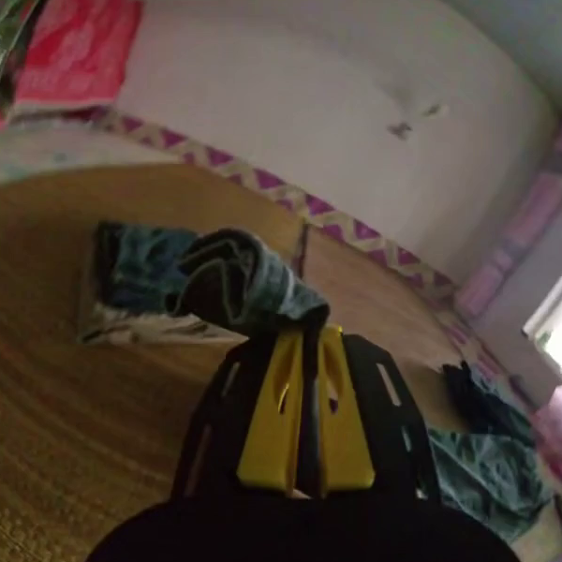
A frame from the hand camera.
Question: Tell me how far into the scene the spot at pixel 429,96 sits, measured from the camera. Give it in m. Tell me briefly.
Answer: Roughly 1.46 m from the viewpoint.

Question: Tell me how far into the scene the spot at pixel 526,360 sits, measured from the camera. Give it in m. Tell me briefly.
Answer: Roughly 1.20 m from the viewpoint.

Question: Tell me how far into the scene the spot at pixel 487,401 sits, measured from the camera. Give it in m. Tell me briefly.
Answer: Roughly 0.60 m from the viewpoint.

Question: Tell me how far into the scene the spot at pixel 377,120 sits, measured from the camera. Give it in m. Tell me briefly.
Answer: Roughly 1.61 m from the viewpoint.

